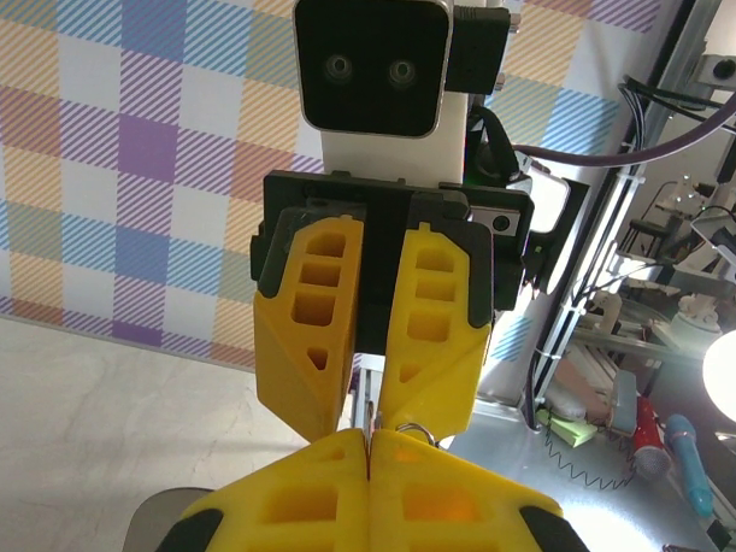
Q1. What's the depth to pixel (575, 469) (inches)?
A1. approximately 27.8 inches

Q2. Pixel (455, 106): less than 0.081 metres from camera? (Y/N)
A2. N

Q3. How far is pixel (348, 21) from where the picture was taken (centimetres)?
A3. approximately 12.5 centimetres

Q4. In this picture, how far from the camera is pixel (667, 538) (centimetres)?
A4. approximately 62.3 centimetres

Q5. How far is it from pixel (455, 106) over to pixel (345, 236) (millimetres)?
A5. approximately 64 millimetres

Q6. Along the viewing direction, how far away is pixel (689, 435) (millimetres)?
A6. approximately 809 millimetres

